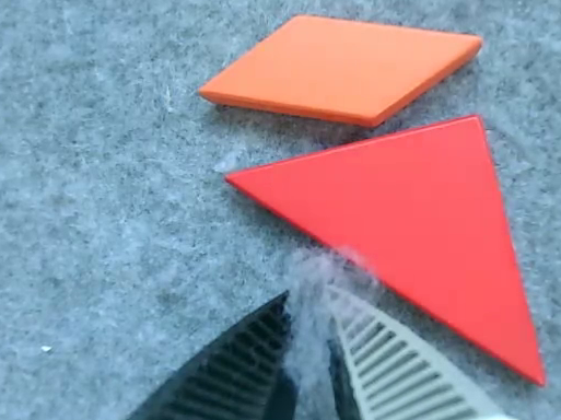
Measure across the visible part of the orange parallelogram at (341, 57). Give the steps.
Physical size ~ 2.6 cm
Edges: (334, 120), (346, 20)
Apparent size = sqrt((346 - 334)**2 + (120 - 20)**2) = 101 px
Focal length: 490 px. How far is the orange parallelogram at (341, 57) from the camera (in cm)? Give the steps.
Depth = focal length * physical size / apparent size = 490 * 2.6 / 101 = 12.6 cm
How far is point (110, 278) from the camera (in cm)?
14.0
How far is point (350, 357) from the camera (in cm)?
10.0
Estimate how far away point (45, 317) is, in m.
0.143
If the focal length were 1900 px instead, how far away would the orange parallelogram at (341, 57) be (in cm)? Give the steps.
Depth = focal length * physical size / apparent size = 1900 * 2.6 / 101 = 48.9 cm
